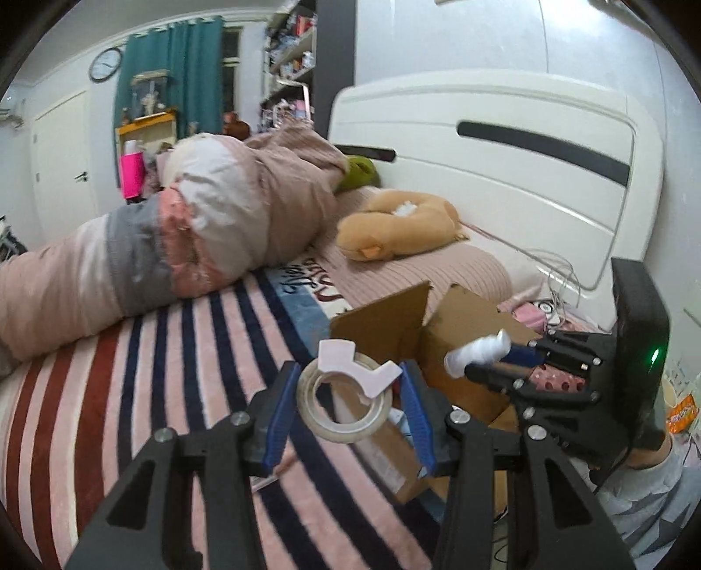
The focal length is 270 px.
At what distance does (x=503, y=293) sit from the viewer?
1.524 feet

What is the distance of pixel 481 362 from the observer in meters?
0.192

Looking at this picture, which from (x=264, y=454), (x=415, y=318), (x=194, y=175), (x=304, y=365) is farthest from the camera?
(x=194, y=175)

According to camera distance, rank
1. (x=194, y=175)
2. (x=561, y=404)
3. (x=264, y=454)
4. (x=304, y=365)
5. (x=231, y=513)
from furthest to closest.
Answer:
(x=194, y=175) → (x=304, y=365) → (x=561, y=404) → (x=264, y=454) → (x=231, y=513)

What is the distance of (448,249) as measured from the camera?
56.4cm

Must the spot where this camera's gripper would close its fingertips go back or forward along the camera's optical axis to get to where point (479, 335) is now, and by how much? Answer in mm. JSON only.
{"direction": "forward", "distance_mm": 153}

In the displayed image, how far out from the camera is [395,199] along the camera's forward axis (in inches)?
27.71

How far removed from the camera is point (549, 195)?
0.491 metres

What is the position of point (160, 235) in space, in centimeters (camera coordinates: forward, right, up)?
(47.0, -41.4, 13.5)

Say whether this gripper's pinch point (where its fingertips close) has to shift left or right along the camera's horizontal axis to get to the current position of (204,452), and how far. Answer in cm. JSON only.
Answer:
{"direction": "left", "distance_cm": 4.4}

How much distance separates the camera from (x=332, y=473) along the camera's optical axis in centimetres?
27.6

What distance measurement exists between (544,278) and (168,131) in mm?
3017

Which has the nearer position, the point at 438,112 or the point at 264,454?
the point at 264,454

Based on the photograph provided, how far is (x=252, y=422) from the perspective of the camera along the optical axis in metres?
0.076

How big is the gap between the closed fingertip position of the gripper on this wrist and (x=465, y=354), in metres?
0.121

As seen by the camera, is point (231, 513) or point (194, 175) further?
point (194, 175)

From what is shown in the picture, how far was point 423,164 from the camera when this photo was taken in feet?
2.728

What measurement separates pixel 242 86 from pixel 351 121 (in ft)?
6.524

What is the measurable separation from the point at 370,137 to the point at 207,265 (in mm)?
903

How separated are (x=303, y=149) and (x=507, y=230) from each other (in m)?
0.596

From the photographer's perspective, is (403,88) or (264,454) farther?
(403,88)

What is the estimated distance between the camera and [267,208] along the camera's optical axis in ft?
1.810

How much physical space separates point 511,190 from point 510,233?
0.388 ft

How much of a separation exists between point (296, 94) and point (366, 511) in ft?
7.656

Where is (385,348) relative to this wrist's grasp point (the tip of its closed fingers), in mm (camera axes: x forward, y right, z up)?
(188, 43, -27)

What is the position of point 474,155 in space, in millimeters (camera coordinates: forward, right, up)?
(652, 367, 416)

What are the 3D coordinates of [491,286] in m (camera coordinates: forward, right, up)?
(0.458, 0.269, 0.020)
